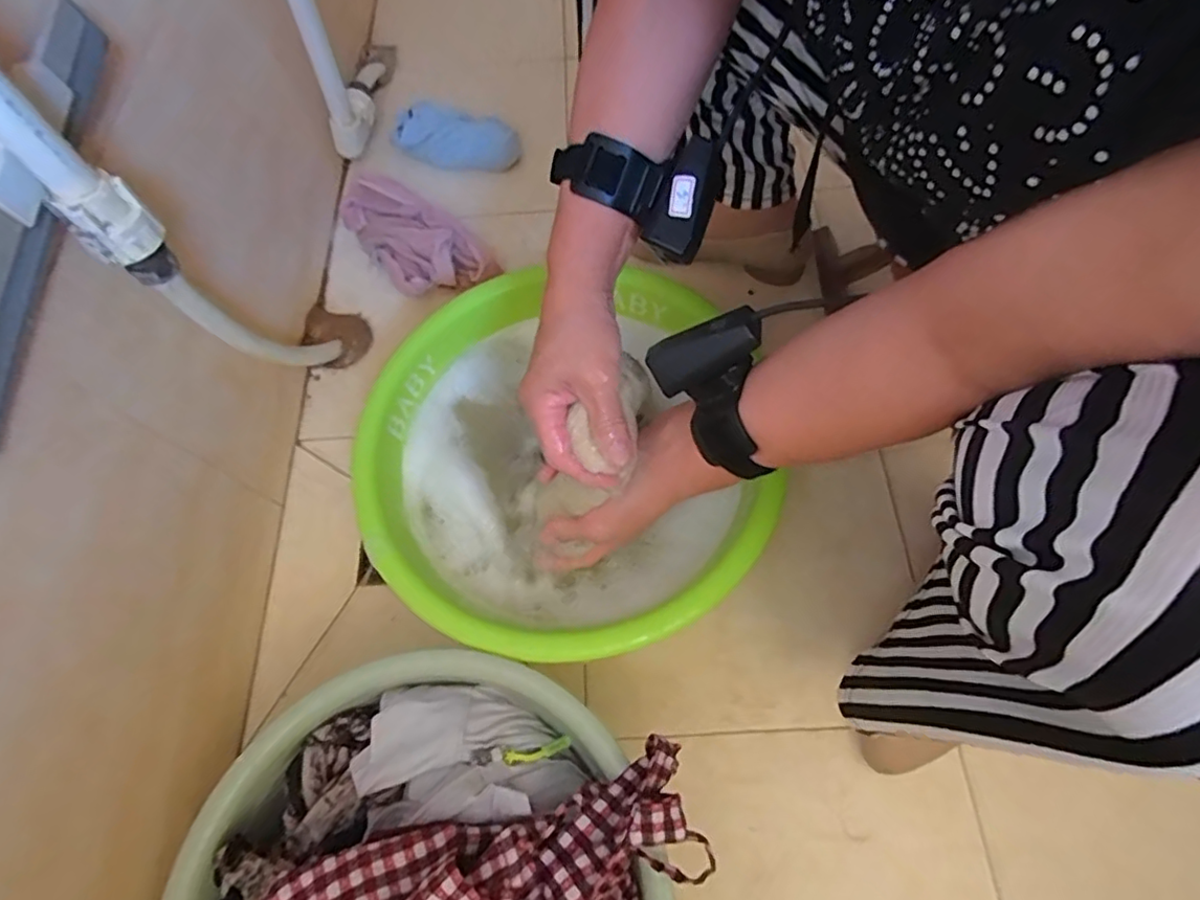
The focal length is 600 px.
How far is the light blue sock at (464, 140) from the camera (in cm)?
75.5
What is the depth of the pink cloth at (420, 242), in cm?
69.7
